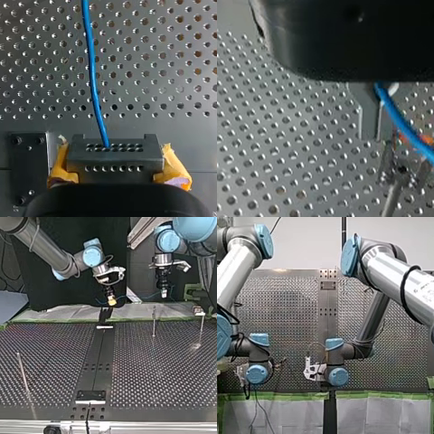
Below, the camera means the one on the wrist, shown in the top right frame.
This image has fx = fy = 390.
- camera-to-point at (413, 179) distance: 25.1 cm.
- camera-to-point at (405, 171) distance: 25.4 cm.
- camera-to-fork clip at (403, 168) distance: 25.5 cm.
